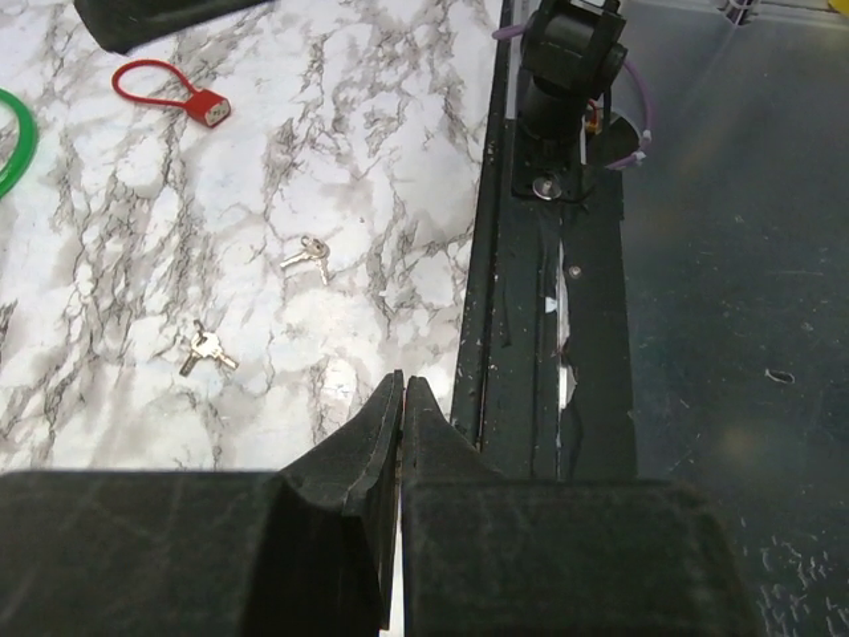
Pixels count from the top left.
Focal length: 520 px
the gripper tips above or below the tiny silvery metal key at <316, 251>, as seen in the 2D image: below
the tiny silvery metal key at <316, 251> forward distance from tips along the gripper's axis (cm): 27.6
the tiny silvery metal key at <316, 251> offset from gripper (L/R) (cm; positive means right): -9.6
